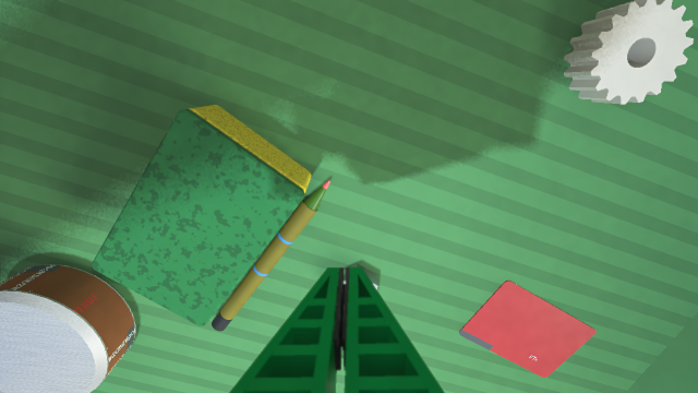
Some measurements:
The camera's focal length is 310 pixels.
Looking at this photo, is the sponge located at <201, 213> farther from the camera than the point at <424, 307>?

No

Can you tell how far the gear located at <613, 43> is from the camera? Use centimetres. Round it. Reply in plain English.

Approximately 14 cm.

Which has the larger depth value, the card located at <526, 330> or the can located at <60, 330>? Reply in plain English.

The card is deeper.

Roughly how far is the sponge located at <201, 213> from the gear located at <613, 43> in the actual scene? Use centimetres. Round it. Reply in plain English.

Approximately 21 cm.

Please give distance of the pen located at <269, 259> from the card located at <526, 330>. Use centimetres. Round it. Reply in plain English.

Around 19 cm, point to point.

